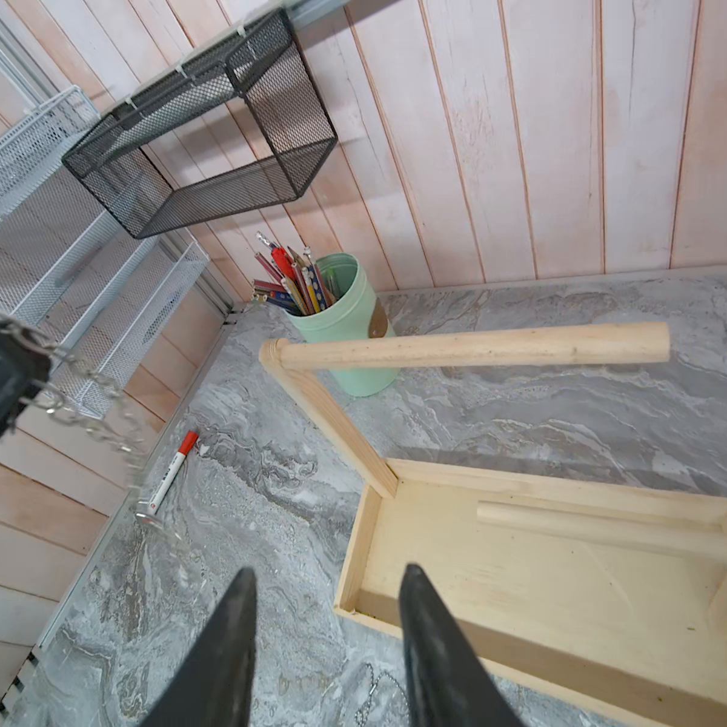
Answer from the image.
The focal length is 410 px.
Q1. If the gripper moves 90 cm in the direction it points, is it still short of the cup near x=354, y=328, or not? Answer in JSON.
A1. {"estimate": false}

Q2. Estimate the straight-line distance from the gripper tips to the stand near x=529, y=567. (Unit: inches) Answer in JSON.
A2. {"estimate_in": 13.6}

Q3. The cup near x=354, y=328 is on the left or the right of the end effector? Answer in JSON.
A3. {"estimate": "right"}

